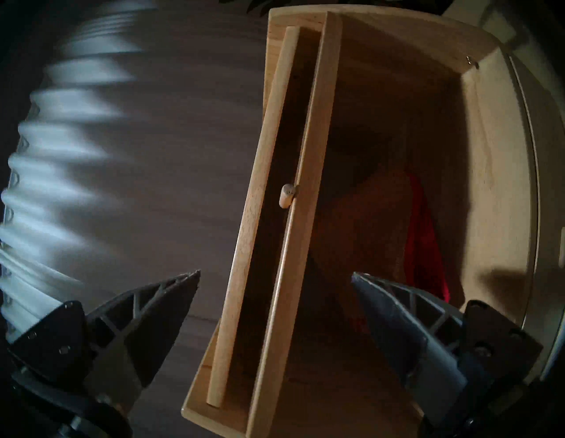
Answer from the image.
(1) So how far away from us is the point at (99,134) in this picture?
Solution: 0.998 metres
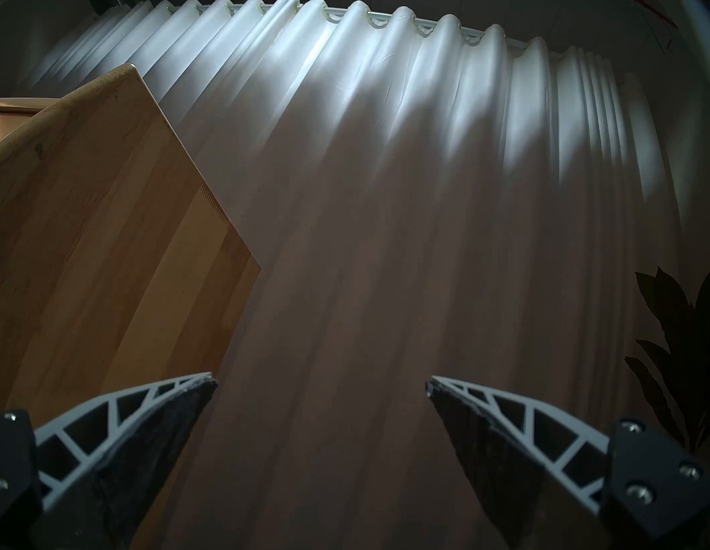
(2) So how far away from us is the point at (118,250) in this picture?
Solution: 0.174 metres
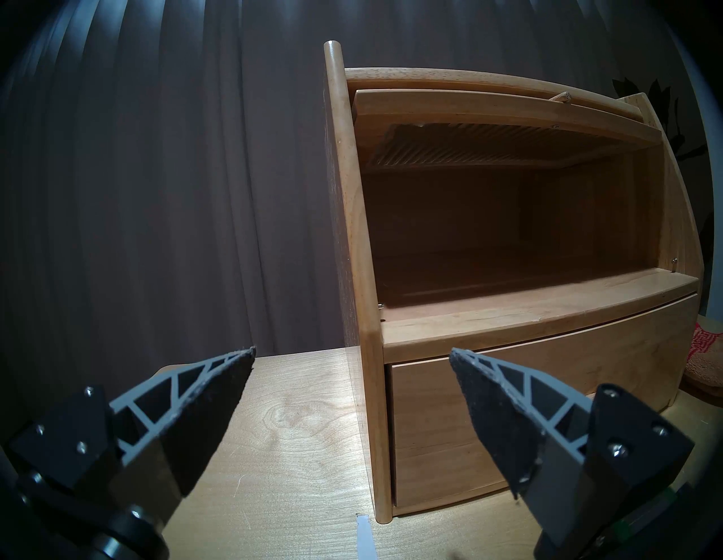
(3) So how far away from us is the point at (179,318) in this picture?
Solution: 1.011 metres
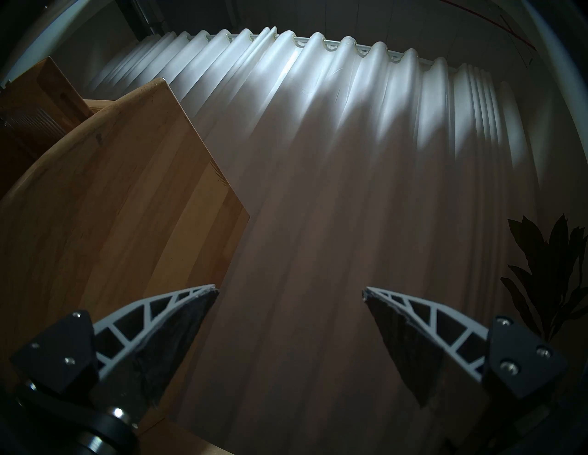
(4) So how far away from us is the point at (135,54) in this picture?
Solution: 1.737 metres
